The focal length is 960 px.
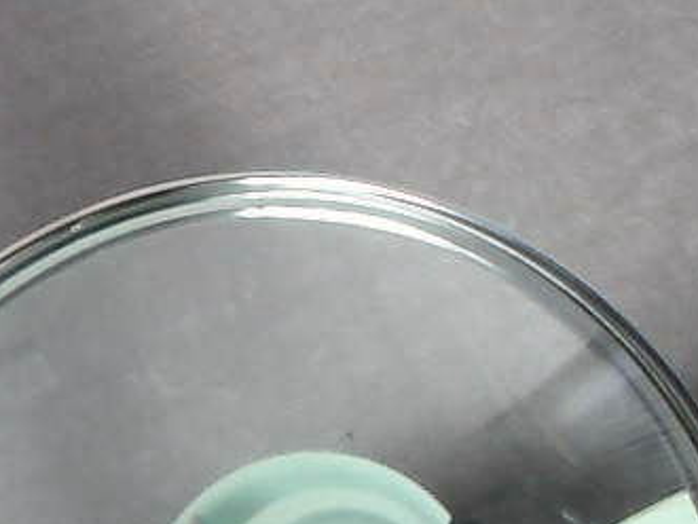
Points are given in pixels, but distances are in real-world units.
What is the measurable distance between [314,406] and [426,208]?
0.24 m

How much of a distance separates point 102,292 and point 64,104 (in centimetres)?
32.6

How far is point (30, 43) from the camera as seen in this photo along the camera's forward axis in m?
0.48

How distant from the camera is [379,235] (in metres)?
0.17

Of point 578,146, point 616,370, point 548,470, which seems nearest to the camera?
point 616,370

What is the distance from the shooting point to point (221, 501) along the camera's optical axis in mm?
117

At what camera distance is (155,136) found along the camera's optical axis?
1.521ft

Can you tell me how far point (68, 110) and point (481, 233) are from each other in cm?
33.9

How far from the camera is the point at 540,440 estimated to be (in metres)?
0.39

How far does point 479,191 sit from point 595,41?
110 millimetres

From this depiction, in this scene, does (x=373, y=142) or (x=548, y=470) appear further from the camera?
(x=373, y=142)

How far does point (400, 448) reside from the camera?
0.40 metres

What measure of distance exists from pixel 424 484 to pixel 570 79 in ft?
0.74

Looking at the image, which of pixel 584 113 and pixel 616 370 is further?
pixel 584 113

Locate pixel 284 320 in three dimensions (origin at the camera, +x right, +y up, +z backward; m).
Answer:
(-0.027, -0.024, -0.393)

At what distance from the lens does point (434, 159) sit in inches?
18.53

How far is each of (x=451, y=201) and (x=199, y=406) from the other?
6.40 inches

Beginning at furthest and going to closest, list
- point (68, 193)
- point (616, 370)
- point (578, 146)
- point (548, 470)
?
point (578, 146) → point (68, 193) → point (548, 470) → point (616, 370)

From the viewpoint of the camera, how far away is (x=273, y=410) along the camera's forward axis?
39.2cm

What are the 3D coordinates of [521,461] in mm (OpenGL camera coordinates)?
(71, -82, -391)

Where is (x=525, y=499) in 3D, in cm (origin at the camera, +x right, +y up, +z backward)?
(7.1, -9.6, -38.2)

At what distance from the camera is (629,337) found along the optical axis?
0.563ft

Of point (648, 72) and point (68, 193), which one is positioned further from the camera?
point (648, 72)
